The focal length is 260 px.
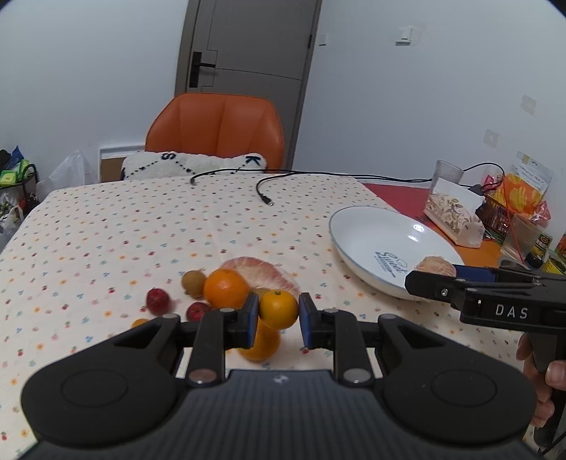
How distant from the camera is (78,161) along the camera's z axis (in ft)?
3.699

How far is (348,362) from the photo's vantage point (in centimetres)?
6.7

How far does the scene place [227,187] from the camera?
0.489 metres

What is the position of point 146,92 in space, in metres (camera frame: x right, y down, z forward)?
(-0.820, -0.876, 1.277)

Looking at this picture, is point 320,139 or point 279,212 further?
point 320,139

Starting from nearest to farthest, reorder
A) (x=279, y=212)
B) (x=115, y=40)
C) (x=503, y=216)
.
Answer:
(x=279, y=212)
(x=503, y=216)
(x=115, y=40)

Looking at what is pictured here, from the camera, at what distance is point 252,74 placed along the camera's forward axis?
4.828 ft

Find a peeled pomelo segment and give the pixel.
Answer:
[264,274]

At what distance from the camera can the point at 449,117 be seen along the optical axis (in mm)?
778

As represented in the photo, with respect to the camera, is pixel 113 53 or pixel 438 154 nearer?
pixel 438 154

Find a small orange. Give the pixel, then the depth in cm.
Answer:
(278, 308), 14.4 cm

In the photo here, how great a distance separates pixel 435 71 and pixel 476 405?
116.9 centimetres

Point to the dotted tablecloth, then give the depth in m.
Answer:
(106,226), 0.316 m

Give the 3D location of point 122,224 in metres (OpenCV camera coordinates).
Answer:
(-0.226, -0.017, 0.327)

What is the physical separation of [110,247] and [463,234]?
1.954 ft

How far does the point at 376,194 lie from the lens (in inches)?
23.54

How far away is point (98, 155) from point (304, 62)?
1508 millimetres

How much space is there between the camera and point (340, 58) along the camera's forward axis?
1.280 metres

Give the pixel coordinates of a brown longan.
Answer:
(193, 282)

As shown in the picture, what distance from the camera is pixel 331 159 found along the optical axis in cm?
150.3

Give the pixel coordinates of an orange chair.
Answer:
(216, 127)

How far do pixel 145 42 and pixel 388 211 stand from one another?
1634 millimetres
